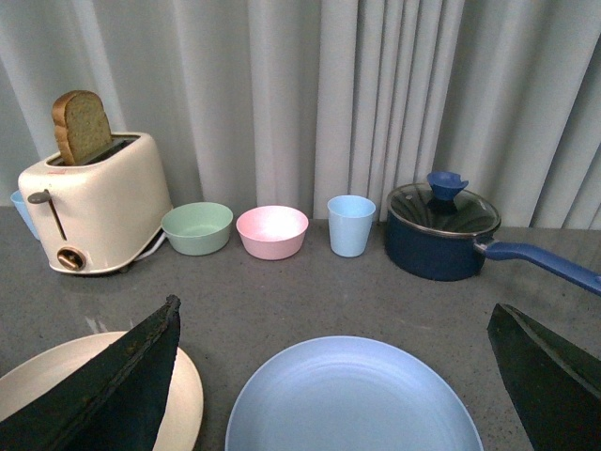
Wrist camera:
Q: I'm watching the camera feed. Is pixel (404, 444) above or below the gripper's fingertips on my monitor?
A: Below
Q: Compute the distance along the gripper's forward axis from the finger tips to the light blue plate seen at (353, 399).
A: 167 mm
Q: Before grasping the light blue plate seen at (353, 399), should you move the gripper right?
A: Yes
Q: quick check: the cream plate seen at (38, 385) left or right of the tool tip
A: Left
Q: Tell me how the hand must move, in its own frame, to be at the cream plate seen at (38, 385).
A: Left by 275 mm, down by 255 mm and forward by 169 mm
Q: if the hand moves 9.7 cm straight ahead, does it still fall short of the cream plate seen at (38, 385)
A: Yes
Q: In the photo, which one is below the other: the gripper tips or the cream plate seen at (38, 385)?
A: The cream plate seen at (38, 385)
